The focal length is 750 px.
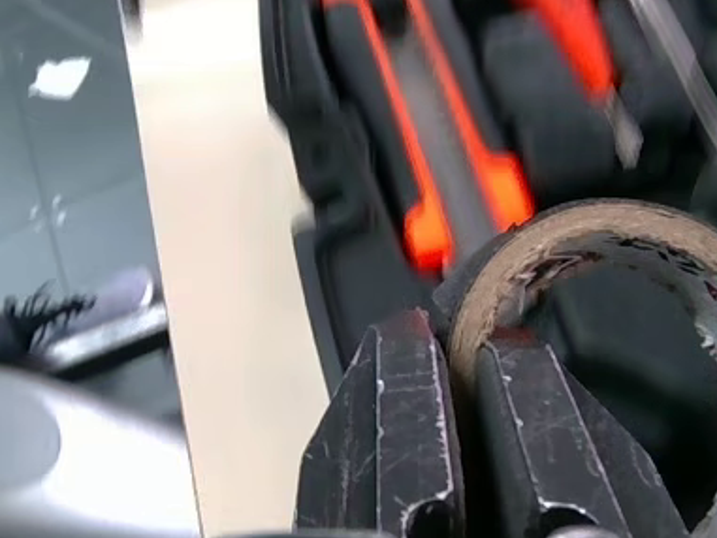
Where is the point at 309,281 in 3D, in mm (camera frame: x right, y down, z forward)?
(-10, 3, 160)

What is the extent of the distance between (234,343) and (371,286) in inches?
1.89

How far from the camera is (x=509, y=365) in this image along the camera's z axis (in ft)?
0.260

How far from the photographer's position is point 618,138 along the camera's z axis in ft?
0.561

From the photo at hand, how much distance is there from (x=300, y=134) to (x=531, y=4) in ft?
0.242

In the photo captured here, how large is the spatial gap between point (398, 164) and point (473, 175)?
0.019m

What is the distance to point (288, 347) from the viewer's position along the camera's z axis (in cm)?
18.6

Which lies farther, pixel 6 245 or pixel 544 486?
pixel 6 245

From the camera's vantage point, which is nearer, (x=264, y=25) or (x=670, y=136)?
(x=670, y=136)

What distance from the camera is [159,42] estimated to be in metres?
0.264

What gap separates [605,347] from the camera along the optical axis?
0.141 m

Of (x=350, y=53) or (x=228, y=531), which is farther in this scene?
(x=350, y=53)

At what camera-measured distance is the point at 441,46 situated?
20.1 centimetres

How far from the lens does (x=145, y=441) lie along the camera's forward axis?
1.293 ft

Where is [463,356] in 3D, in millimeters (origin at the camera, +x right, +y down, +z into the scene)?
(12, 10, 84)

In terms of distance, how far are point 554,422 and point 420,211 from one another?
0.345 feet

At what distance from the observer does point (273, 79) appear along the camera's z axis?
0.639 feet

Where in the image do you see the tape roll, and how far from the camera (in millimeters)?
[659,373], 135 millimeters
